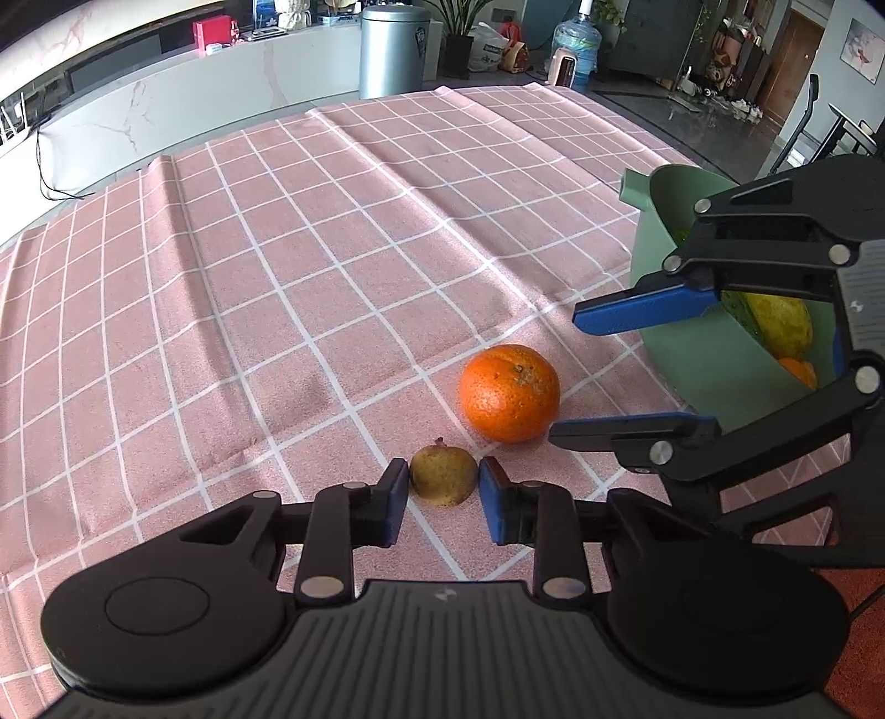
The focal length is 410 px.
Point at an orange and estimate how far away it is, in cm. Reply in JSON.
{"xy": [508, 392], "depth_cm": 16.2}
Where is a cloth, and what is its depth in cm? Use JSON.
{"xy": [310, 232], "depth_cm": 25.3}
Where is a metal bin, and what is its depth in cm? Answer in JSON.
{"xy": [395, 48], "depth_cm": 112.9}
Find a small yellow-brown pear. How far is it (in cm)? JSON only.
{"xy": [442, 477], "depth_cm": 15.1}
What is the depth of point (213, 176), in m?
0.287
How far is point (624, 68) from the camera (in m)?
2.077
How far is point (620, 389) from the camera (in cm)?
21.1
